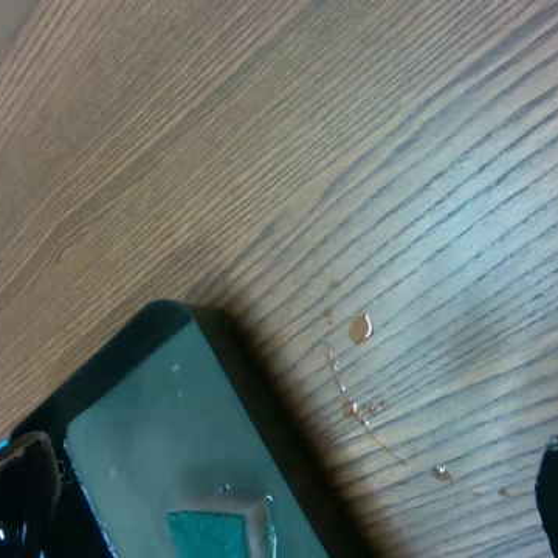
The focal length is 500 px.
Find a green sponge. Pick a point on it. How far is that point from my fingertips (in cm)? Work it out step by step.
Where the fingertips would meet: at (293, 461), depth ≈ 9.5 cm
Green sponge: at (222, 527), depth ≈ 26.1 cm
Forward = object depth − fingertip depth = 26.1 − 9.5 = 16.6 cm
Right of the fingertips ≈ -3.8 cm
Down from the fingertips ≈ 9.6 cm
Distance = √(forward² + right² + down²) = √(16.6² + (-3.8)² + 9.6²) = 19.5 cm
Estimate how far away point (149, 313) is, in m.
0.270
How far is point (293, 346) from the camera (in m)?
0.275
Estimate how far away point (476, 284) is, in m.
0.231
